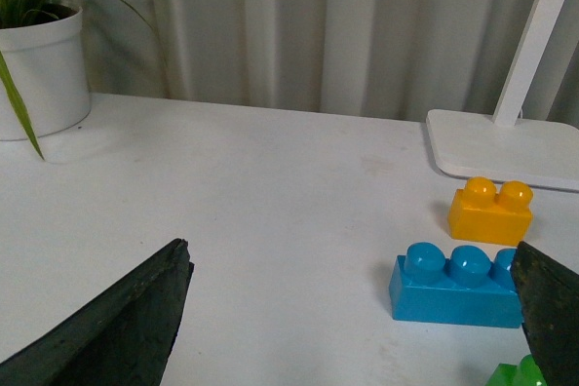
What's the forward offset of the yellow block at (491, 212) from the fingertips along the tool axis?
Answer: 21 cm.
Tell me whether the yellow block at (491, 212) is left or right of the end effector.
Answer: Right.
